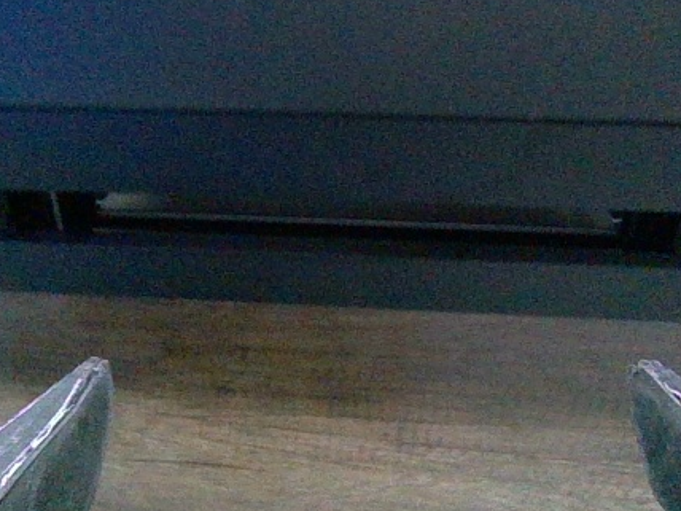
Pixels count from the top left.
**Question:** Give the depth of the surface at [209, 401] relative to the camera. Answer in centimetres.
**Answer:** About 40.4 cm.

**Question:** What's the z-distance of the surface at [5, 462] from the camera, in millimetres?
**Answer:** About 73 mm.

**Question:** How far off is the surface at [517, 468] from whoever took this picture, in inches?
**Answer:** About 16.1 in.

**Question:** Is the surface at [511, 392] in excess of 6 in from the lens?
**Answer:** Yes.

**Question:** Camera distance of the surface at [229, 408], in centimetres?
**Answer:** About 40.4 cm.

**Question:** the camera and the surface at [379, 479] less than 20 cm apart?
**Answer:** No.

